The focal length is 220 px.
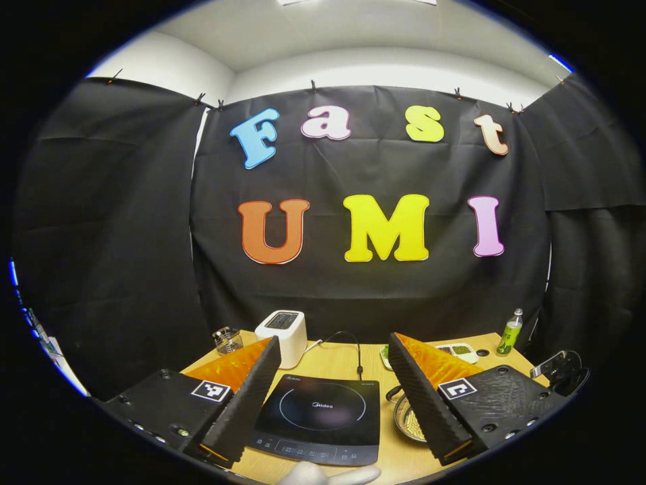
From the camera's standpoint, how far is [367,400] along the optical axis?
0.356 metres

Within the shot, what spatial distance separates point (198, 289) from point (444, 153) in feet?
4.143

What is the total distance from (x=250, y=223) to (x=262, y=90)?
863 mm

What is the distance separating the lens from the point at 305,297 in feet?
2.653

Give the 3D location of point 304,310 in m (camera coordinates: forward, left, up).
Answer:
(0.807, 0.076, -0.301)

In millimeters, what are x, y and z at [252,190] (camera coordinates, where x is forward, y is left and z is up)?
(849, 301, 245)

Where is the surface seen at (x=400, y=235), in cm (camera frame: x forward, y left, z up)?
(76.6, -29.0, 3.1)

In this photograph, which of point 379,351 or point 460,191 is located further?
point 460,191

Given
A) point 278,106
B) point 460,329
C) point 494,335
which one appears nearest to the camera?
point 494,335

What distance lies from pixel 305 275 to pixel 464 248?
0.642 meters

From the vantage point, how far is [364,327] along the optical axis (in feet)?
2.542

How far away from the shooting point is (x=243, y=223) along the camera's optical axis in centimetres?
84.6

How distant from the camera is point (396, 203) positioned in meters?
0.767

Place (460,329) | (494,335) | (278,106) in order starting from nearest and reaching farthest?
1. (494,335)
2. (460,329)
3. (278,106)

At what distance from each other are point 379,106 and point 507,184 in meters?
0.709

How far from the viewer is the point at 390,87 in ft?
2.472

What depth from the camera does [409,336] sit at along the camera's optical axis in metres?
0.749

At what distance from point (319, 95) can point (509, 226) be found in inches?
43.59

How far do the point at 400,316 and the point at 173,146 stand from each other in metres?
1.268

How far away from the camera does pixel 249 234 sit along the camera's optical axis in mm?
841

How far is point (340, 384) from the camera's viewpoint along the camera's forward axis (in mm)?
428

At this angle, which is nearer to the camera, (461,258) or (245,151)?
(461,258)

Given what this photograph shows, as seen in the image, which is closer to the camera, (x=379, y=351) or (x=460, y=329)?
(x=379, y=351)
